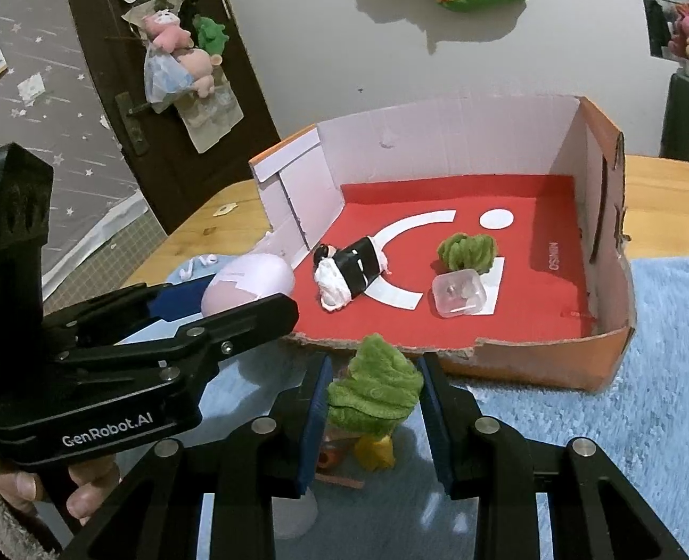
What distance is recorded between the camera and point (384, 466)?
0.149 meters

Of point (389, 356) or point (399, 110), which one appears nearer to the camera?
point (389, 356)

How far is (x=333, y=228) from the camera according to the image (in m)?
0.360

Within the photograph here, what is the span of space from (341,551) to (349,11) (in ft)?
4.945

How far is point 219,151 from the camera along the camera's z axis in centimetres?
131.2

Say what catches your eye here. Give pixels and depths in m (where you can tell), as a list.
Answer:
- clear tub [458,293]
- open cardboard box [546,360]: 0.123 m
- green tuft [375,384]: 0.100 m

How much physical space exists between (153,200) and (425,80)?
115.1cm

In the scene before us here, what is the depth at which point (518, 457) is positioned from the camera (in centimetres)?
5.9

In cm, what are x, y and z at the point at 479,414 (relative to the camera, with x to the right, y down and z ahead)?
(3.7, 3.7, 8.0)

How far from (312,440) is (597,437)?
14.4 cm

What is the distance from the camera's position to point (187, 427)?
8.6cm

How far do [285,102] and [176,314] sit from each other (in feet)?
5.247

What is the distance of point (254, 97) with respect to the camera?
143.1cm

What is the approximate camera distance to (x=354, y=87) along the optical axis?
1.261m

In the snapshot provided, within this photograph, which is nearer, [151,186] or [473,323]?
[473,323]

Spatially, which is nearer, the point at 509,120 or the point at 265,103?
the point at 509,120

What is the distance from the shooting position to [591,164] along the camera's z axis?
0.643ft

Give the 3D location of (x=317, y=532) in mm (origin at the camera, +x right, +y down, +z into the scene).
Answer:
(-17, 131, 134)
